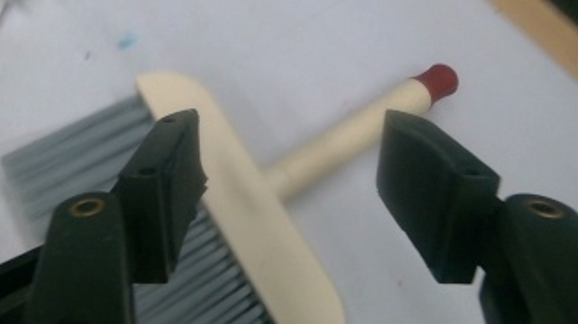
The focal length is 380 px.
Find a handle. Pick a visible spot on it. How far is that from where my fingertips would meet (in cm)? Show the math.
Where the fingertips would meet: at (290, 149), depth ≈ 11.2 cm
Handle: at (345, 135), depth ≈ 22.6 cm
Ahead = object depth − fingertip depth = 22.6 − 11.2 = 11.4 cm
Right of the fingertips ≈ 4.2 cm
Down from the fingertips ≈ -0.2 cm
Distance = √(ahead² + right² + down²) = √(11.4² + 4.2² + (-0.2)²) = 12.2 cm
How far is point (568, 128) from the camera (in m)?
0.28
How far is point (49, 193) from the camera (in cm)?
17.8
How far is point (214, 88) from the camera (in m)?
0.22
